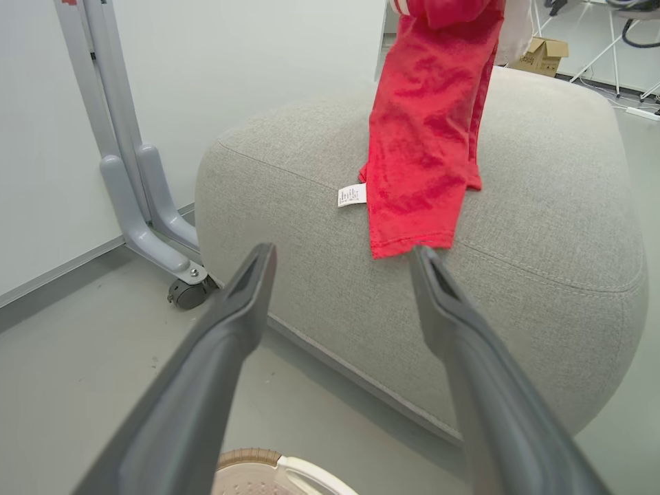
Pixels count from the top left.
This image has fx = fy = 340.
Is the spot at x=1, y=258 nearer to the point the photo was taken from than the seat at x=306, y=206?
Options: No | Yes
No
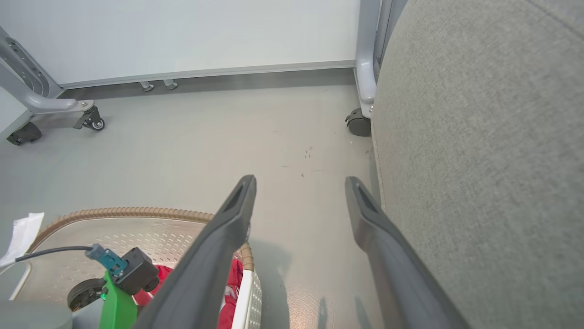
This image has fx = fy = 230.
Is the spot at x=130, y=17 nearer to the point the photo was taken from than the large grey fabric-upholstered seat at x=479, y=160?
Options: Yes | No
No
